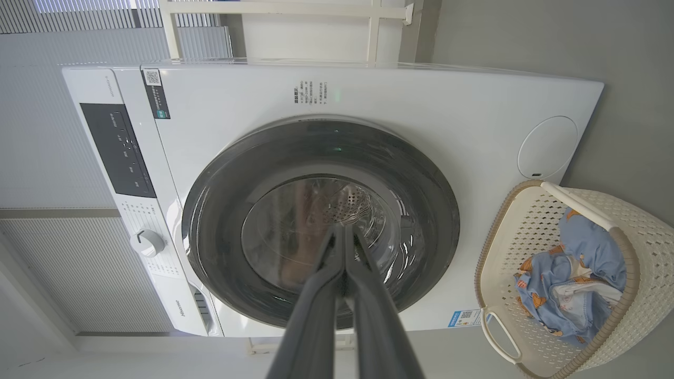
What is the true 3D distance from the dial to the door?
a. 30 centimetres b. 4 centimetres c. 15 centimetres d. 7 centimetres

c.

the dial broader than 10 centimetres
a. Yes b. No

b.

Depth of the door from the viewer?
a. 96 centimetres b. 41 centimetres c. 63 centimetres

b.

